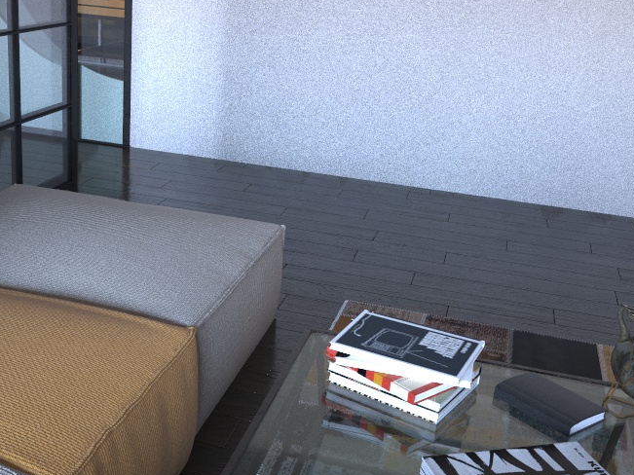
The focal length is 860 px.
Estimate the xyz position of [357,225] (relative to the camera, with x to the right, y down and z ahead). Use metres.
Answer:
(0.19, -0.06, 4.08)

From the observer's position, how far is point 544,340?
119 inches

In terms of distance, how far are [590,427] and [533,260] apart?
2.18 m

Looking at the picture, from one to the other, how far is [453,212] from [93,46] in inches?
91.1

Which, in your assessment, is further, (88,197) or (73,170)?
(73,170)

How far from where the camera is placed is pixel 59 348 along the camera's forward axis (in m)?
1.81

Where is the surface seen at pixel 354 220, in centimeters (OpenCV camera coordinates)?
(18, -8, 415)

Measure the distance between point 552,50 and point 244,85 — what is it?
5.41 ft

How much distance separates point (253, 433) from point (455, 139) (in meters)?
3.35

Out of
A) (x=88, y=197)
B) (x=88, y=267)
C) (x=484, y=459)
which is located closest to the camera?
(x=484, y=459)

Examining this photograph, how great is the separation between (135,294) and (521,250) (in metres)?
2.22

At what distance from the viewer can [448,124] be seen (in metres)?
4.67

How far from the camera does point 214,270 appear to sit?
2426 millimetres

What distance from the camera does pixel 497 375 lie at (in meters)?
1.88

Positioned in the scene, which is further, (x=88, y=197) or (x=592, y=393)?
(x=88, y=197)

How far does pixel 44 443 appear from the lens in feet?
5.01

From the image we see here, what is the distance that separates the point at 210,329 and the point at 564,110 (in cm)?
291

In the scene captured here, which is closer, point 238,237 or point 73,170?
point 238,237

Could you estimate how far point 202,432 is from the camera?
7.52ft

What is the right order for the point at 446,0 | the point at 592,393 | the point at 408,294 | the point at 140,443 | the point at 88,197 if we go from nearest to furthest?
1. the point at 140,443
2. the point at 592,393
3. the point at 88,197
4. the point at 408,294
5. the point at 446,0

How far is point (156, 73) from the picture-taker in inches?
195

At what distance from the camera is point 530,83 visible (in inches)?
178

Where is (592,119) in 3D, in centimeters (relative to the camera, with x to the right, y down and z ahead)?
(140, -60, 450)
